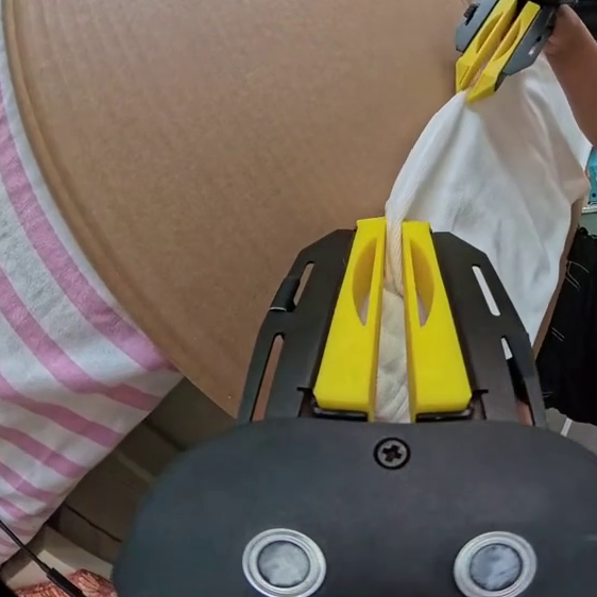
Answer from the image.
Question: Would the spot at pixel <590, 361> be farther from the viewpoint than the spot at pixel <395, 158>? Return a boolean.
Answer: True

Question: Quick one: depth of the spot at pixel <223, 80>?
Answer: 19.5 centimeters

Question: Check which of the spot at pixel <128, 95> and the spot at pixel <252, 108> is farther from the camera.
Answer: The spot at pixel <252, 108>

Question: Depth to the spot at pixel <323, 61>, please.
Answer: 22.3 centimeters

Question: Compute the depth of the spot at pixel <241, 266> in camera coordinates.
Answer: 22.6 centimeters

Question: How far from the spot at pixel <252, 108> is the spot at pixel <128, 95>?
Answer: 9.9 centimeters

